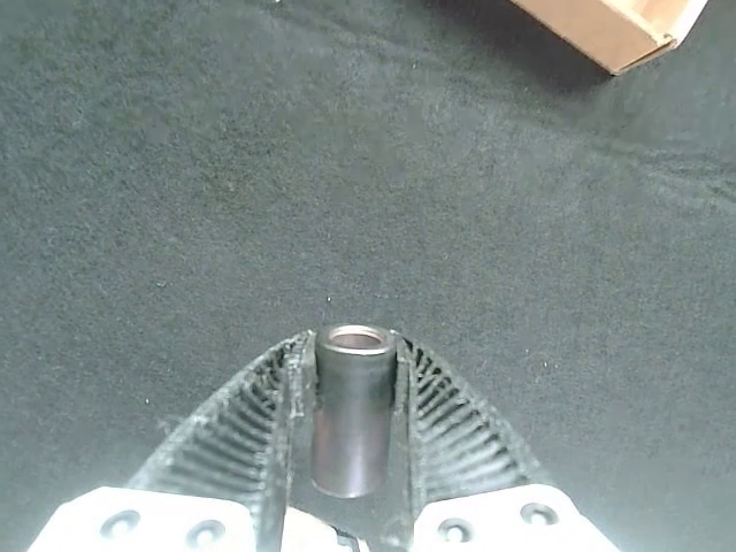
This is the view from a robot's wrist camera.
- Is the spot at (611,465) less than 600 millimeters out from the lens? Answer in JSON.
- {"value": true}
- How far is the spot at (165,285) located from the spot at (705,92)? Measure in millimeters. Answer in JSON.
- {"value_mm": 276}
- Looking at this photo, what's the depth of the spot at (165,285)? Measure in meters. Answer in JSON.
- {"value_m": 0.232}
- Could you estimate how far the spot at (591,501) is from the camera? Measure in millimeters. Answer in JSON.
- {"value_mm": 252}
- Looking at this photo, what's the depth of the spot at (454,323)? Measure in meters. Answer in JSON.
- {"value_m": 0.245}
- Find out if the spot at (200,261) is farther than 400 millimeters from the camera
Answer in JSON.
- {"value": false}
